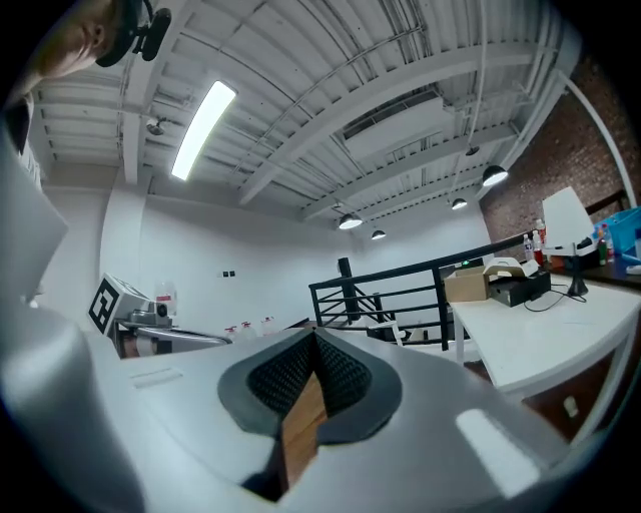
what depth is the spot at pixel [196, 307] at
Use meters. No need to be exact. Somewhere near 1.88 meters.
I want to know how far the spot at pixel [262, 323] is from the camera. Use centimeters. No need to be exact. Roughly 244 centimeters.
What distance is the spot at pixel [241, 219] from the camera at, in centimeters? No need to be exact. Its depth is about 281 centimeters.
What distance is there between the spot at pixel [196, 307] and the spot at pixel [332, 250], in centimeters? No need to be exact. I get 419 centimeters.
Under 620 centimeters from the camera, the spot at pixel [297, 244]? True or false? true
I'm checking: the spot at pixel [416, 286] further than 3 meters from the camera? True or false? true
